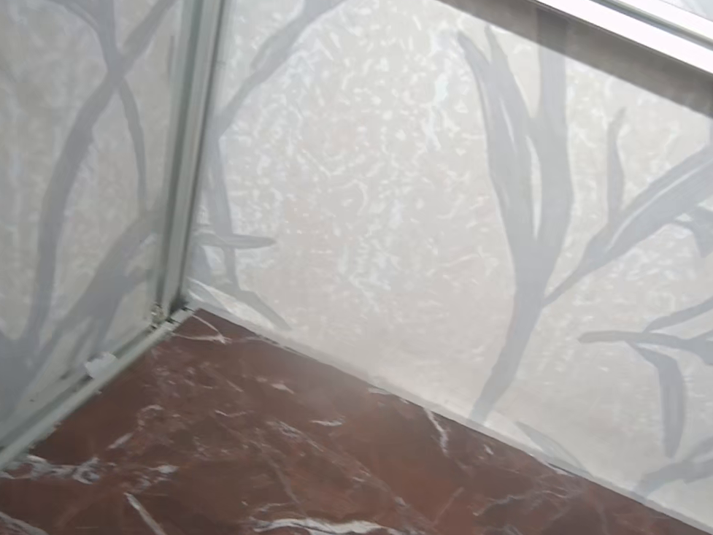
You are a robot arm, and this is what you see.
(1) Work out how far the point at x=531, y=82 is from the camera's viewpoint.
Solution: 44.6 cm
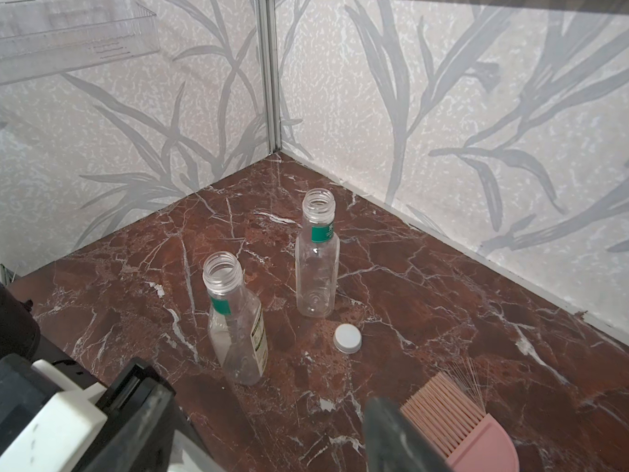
(2) Work out how far the point at x=414, y=293 is from the camera's viewpoint.
Solution: 55.0 cm
